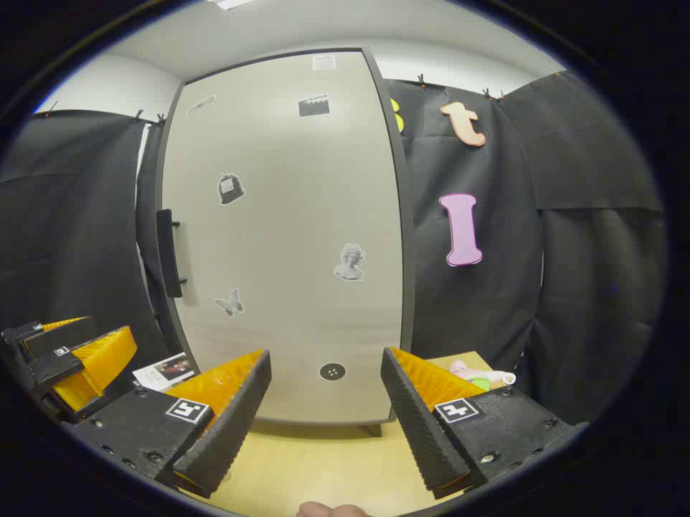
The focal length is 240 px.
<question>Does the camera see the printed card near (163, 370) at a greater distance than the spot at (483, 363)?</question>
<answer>No</answer>
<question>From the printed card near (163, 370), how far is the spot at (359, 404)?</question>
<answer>44.3 cm</answer>
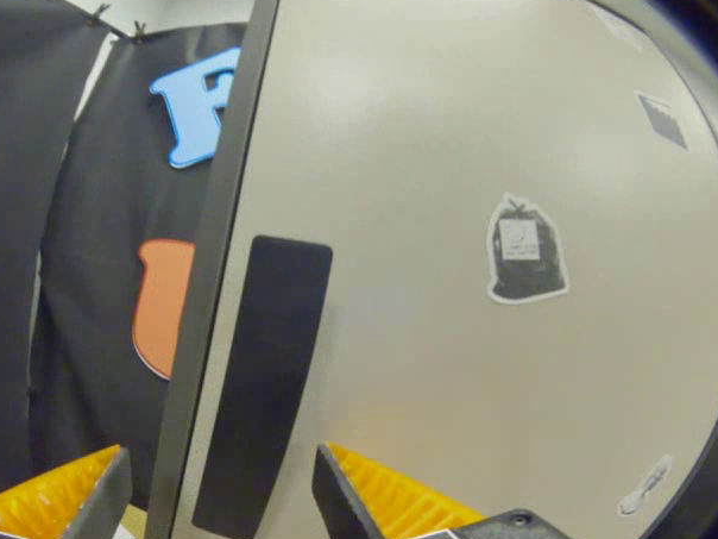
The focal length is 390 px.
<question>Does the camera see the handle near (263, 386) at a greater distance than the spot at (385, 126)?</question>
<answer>No</answer>
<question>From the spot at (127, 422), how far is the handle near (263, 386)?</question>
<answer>69.9 cm</answer>
